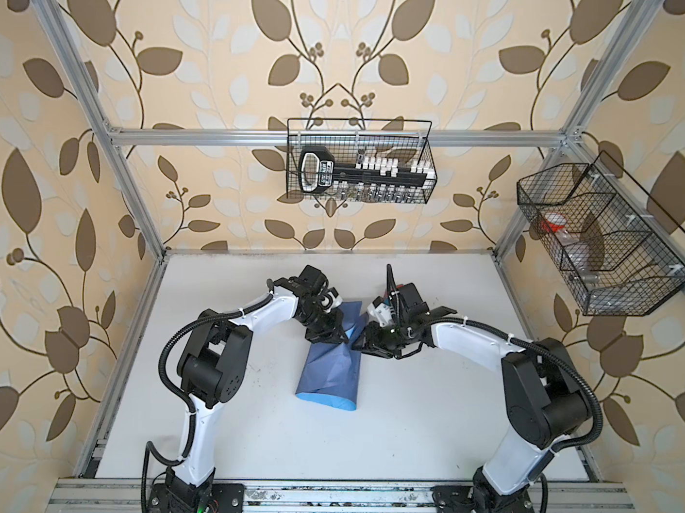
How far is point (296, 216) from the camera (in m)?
1.143
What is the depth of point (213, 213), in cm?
113.6
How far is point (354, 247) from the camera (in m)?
1.249
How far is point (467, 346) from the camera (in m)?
0.595
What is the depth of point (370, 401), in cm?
90.1
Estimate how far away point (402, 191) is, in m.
0.881
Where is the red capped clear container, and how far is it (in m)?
(553, 221), 0.821 m
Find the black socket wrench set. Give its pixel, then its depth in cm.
(371, 179), 84.7 cm
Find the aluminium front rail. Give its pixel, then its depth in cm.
(74, 504), 76.4 cm
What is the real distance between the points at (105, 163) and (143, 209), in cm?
18.2
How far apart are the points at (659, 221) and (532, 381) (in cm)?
51.2
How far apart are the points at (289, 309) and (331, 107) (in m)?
0.536
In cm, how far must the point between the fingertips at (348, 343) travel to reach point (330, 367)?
9.0
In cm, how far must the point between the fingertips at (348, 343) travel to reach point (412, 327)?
24.8
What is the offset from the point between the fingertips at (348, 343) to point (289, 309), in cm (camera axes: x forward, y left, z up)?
-22.4, 14.2, 10.2
